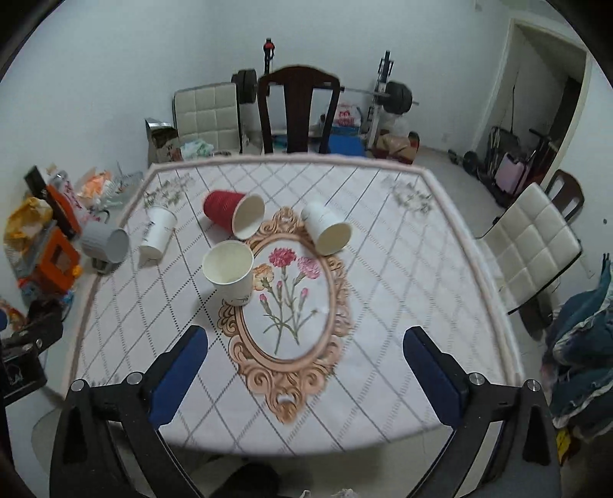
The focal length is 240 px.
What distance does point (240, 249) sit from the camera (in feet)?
1.095

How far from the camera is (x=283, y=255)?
0.440 metres

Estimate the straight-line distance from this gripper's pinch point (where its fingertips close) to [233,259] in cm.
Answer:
22.7

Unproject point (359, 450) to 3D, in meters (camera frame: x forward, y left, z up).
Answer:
(0.246, -0.079, -0.273)

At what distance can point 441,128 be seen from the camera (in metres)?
2.150

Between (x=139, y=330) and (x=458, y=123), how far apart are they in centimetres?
329.9

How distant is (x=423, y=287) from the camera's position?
0.414 meters

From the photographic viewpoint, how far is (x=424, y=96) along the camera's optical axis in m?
1.840

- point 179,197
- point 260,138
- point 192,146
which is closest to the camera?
point 179,197

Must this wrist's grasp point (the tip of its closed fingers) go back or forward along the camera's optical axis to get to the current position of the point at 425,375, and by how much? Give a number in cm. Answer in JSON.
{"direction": "back", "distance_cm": 4.1}

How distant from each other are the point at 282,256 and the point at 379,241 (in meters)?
0.205

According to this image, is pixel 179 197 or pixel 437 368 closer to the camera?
pixel 437 368

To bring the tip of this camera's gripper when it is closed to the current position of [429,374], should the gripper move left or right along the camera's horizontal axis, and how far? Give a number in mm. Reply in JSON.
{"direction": "right", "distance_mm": 54}

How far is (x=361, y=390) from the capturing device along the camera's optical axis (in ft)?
0.987

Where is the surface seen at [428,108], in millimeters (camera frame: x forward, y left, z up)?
(1956, -1378, 1679)

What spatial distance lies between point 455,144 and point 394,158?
1.238 meters

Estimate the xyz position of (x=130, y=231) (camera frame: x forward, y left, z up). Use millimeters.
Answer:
(458, 423, 67)

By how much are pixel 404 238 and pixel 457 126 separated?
2.801 metres

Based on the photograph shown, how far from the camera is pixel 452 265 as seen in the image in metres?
0.452

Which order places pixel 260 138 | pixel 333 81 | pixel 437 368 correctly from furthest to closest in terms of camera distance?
1. pixel 260 138
2. pixel 333 81
3. pixel 437 368

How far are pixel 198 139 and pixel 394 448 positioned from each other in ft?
5.225

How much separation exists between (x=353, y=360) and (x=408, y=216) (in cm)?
37.5

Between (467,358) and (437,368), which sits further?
(467,358)

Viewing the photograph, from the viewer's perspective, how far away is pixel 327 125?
3.817 feet

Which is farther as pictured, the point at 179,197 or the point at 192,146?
the point at 192,146

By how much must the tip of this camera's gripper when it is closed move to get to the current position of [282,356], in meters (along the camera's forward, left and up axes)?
(0.200, 0.033, -0.108)

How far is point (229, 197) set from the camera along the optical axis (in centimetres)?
41.8
